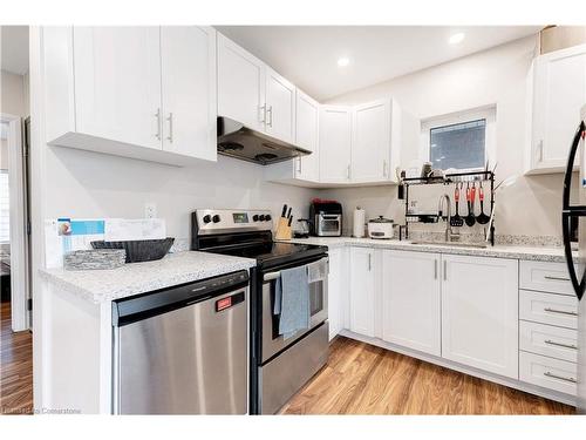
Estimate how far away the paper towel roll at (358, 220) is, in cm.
269.7
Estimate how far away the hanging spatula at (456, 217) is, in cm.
225.0
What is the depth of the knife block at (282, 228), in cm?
244.3
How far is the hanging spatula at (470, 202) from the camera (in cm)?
221.9
